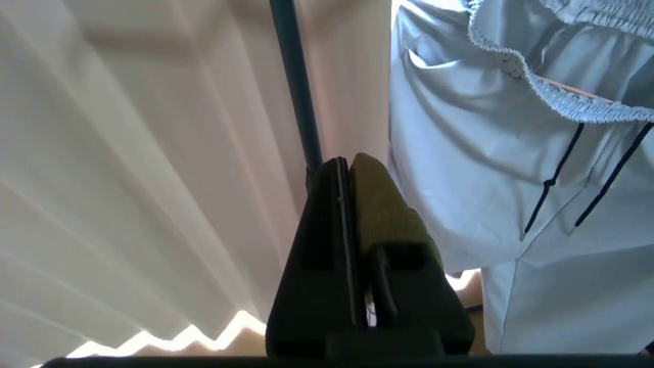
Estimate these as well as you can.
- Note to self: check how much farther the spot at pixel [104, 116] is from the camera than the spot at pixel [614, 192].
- 6.5in.
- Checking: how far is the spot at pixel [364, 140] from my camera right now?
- 24.2in.
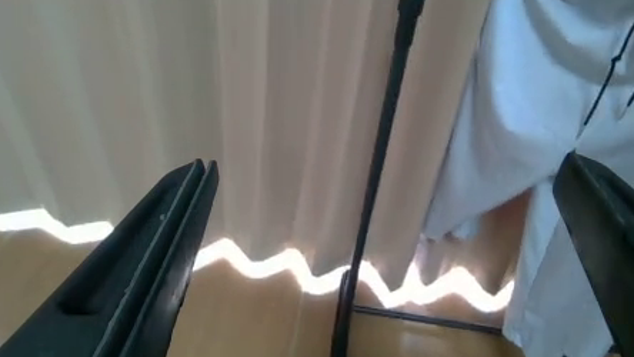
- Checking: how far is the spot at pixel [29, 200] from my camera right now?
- 52.3in.
